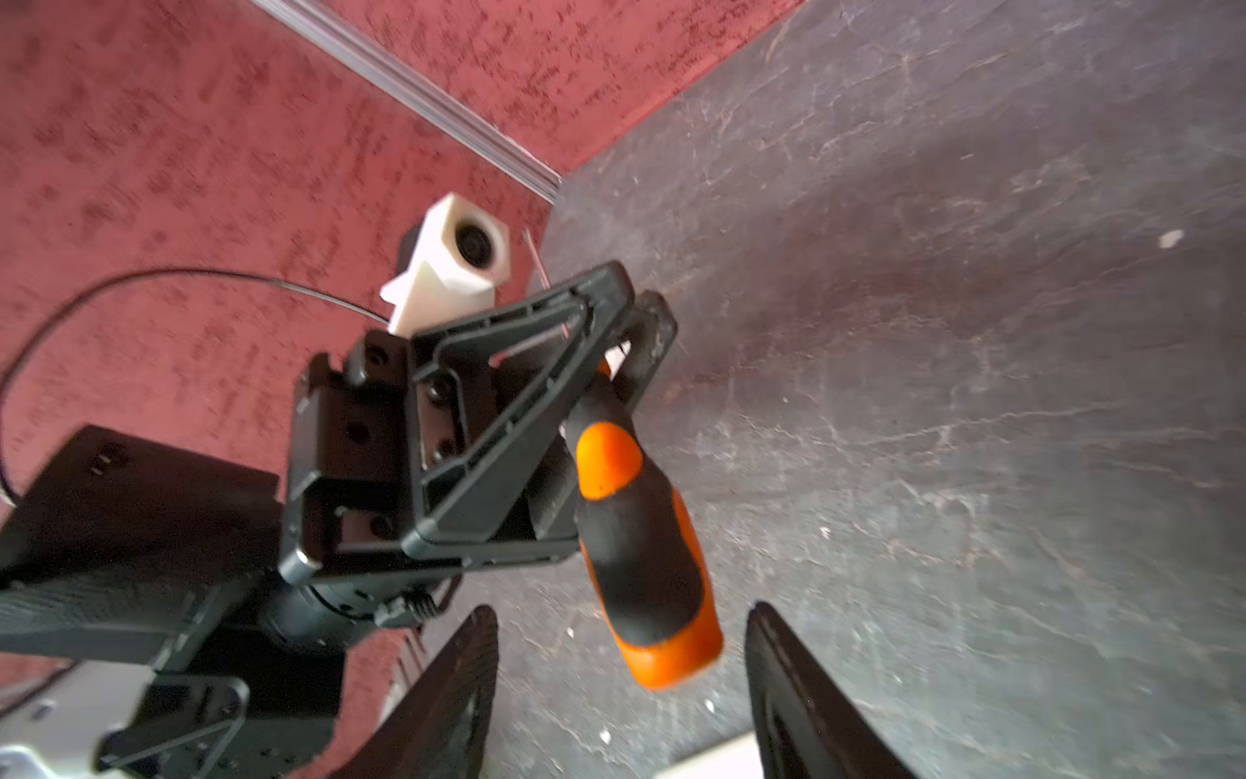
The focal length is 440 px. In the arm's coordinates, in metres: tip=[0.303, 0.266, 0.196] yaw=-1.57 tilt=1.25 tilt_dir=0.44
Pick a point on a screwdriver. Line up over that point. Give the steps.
Screwdriver: pixel (641, 539)
Going straight down, the gripper lands at: (610, 628)
Gap right in the image ≈ 0.014 m
Gap up in the image ≈ 0.014 m
Image right, in the arm's axes = (cos(yaw), sin(yaw)) = (cos(-1.57), sin(-1.57)) = (0.001, -1.000)
Image up, in the arm's axes = (-sin(yaw), cos(yaw)) = (1.000, 0.001)
Move = gap right * image right + gap up * image up = 0.014 * (0.001, -1.000) + 0.014 * (1.000, 0.001) = (0.014, -0.014) m
Goal = tip + move = (0.303, 0.266) + (0.014, -0.014) = (0.317, 0.252) m
Length of the move = sqrt(0.014^2 + (-0.014)^2) = 0.01980 m
Lined up before the move (within 0.02 m)? 0.01980 < 0.02, so yes
